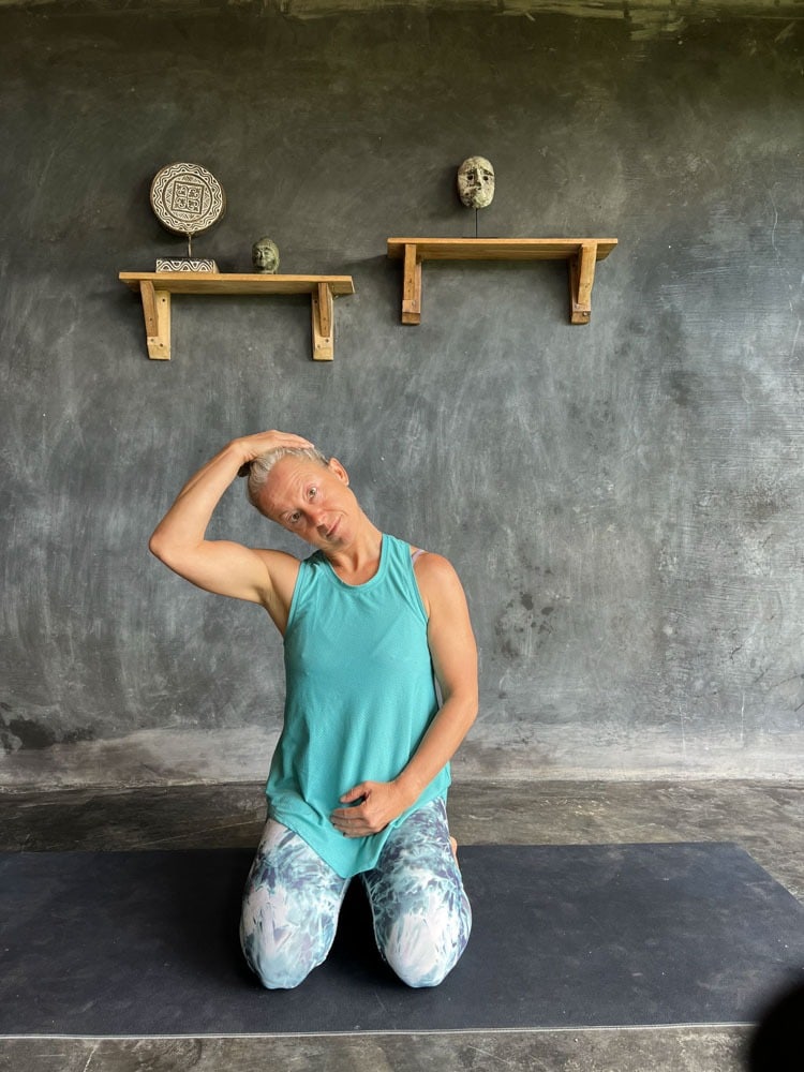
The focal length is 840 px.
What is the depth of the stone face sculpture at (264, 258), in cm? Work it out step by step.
Edges: (265, 237), (265, 274)
Physical size ~ 13.8 cm
Apparent size = 274 - 237 = 37 px
Distance from the camera = focal length * physical size / apparent size = 840 * 13.8 / 37 = 313.3 cm
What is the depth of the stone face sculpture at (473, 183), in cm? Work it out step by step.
Edges: (475, 156), (475, 210)
Physical size ~ 20.6 cm
Apparent size = 210 - 156 = 54 px
Distance from the camera = focal length * physical size / apparent size = 840 * 20.6 / 54 = 320.4 cm
